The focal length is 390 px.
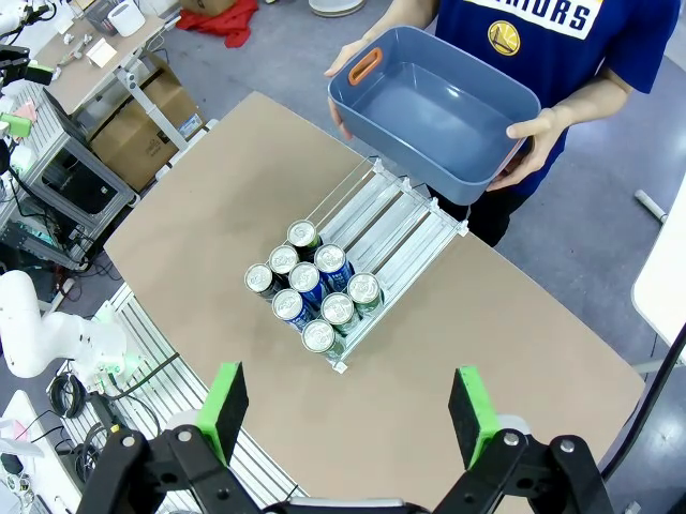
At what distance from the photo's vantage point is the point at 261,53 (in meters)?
2.213

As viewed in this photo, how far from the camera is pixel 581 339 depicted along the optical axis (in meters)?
0.651

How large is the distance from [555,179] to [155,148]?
2.130 metres

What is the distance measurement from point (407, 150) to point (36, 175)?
66.66 inches

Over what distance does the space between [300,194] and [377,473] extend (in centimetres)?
59.9

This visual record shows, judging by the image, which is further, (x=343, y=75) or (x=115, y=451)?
(x=343, y=75)

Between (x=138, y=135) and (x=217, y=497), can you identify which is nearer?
(x=217, y=497)

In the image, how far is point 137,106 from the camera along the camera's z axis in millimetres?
1770

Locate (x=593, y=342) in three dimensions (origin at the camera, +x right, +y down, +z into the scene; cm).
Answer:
(50.1, 15.1, 64.5)

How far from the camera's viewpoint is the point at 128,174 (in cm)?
187.7

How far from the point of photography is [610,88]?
0.499m

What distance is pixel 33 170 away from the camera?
129.6 centimetres

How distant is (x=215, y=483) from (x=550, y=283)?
1775 millimetres

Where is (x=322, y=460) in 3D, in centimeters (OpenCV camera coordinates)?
(-3.7, 36.5, 66.2)

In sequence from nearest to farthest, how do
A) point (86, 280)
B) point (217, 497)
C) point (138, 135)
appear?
point (217, 497) < point (138, 135) < point (86, 280)

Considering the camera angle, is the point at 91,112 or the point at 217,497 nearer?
the point at 217,497

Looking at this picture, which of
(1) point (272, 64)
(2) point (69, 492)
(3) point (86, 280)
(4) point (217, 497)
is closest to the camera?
(4) point (217, 497)

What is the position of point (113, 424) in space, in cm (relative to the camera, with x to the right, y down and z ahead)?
(-60.6, 41.9, 83.8)

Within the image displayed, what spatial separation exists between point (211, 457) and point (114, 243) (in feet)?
3.234

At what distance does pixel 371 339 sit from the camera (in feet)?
2.363

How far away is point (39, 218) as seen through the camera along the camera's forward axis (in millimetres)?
1795

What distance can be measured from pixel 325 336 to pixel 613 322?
156.3 cm

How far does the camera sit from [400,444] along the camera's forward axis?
65.0cm
